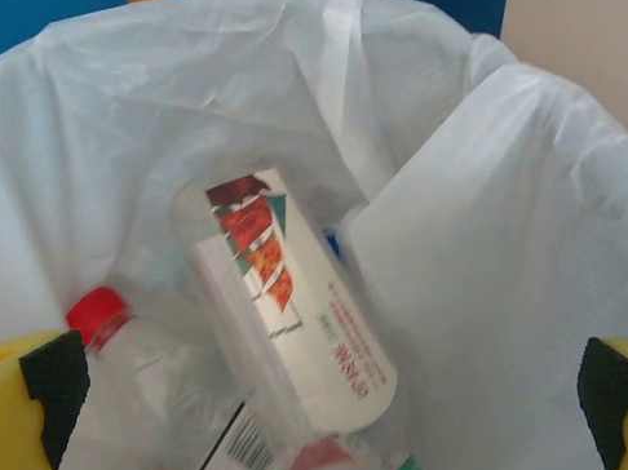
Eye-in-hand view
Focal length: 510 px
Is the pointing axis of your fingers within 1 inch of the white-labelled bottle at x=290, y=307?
no
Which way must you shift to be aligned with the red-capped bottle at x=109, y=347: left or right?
left
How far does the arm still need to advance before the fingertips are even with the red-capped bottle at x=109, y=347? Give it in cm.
11.3 centimetres
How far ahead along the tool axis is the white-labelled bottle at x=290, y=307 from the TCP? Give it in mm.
91 millimetres
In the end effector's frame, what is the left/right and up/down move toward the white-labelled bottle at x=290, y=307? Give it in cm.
1.7 centimetres to the left, 6.7 centimetres down
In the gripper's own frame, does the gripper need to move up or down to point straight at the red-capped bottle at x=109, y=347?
down
